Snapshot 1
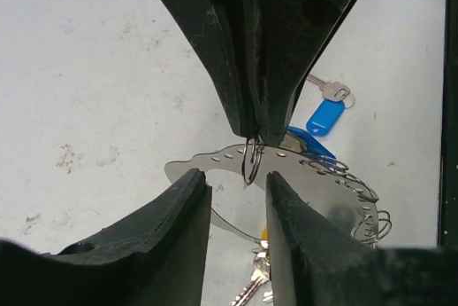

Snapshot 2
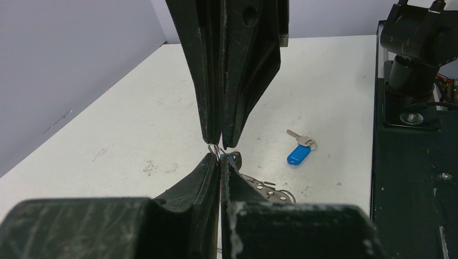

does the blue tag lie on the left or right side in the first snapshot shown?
right

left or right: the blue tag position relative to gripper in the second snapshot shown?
right

